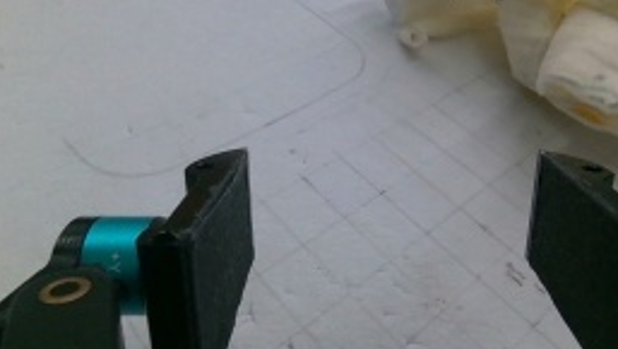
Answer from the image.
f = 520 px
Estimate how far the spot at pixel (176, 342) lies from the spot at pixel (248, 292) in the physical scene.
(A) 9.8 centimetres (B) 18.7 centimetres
A
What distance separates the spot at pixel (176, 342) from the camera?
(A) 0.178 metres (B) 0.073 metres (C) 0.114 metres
B
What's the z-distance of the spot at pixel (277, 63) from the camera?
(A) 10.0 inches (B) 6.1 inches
A
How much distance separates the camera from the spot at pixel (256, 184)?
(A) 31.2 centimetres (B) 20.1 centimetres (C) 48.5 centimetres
B
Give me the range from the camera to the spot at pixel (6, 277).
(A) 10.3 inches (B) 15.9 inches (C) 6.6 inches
C
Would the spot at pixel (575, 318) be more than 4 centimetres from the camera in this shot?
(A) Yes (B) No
A
